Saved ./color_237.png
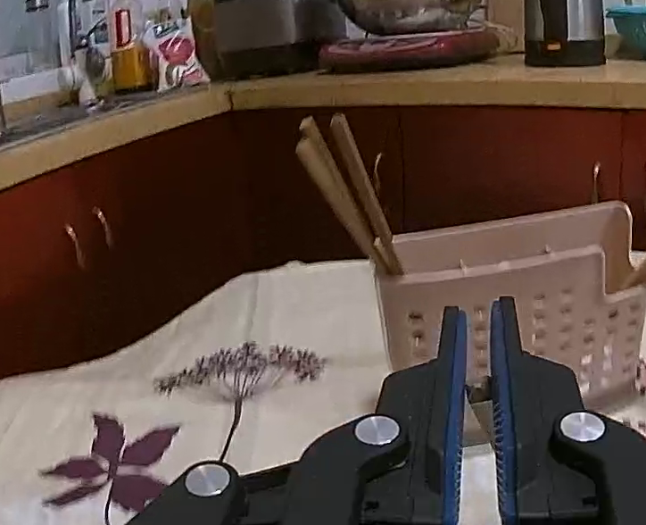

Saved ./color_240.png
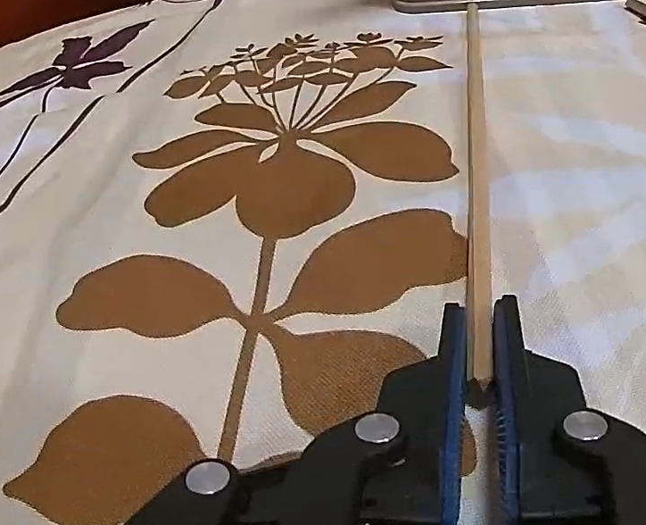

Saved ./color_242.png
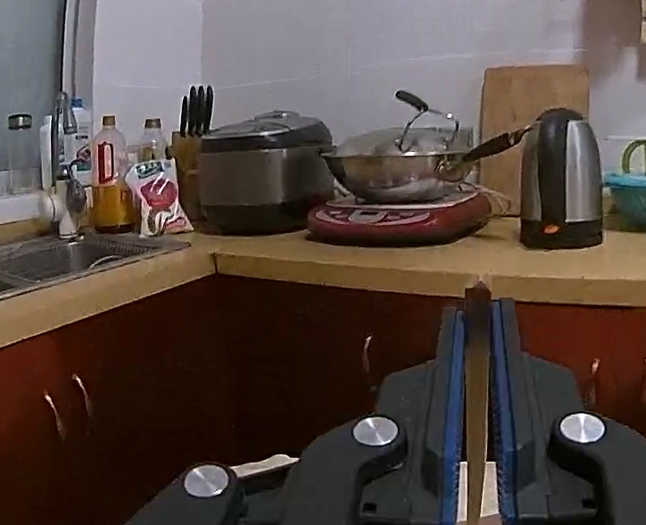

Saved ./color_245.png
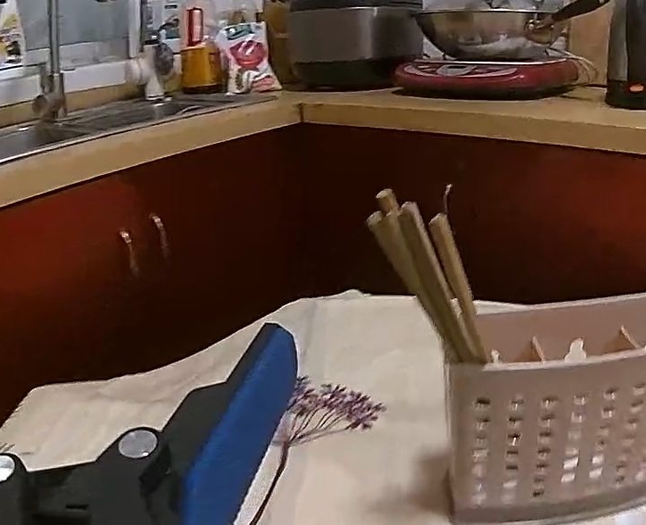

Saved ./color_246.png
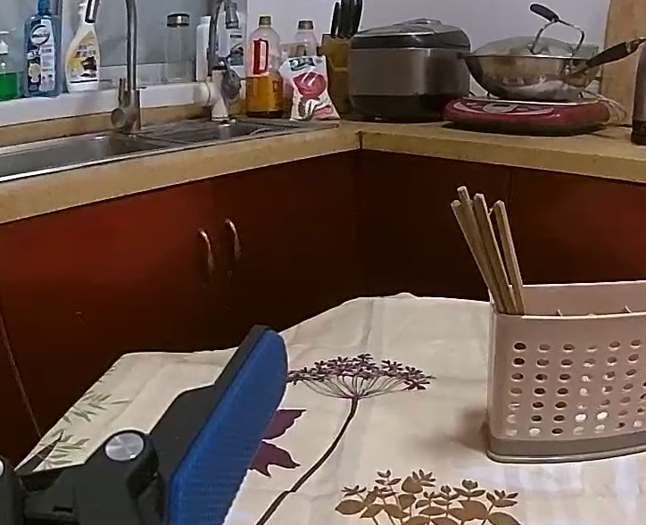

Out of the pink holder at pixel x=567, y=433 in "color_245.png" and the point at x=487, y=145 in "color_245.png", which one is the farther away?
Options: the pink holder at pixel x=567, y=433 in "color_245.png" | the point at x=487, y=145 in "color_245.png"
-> the point at x=487, y=145 in "color_245.png"
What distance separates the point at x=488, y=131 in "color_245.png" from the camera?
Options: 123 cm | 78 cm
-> 78 cm
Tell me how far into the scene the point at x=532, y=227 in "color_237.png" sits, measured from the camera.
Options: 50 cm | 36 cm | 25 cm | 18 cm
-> 36 cm
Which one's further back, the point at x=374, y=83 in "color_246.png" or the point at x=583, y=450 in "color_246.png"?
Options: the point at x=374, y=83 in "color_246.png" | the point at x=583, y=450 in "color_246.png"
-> the point at x=374, y=83 in "color_246.png"
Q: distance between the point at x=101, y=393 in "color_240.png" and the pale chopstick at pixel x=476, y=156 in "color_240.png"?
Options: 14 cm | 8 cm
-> 14 cm
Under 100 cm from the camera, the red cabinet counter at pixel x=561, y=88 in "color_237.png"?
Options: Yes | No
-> Yes
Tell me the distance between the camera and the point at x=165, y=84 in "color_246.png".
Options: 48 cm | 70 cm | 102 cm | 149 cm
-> 149 cm
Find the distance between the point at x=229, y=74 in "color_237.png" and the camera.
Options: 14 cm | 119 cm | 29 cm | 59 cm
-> 119 cm
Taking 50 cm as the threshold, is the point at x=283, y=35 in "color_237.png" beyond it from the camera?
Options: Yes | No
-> Yes
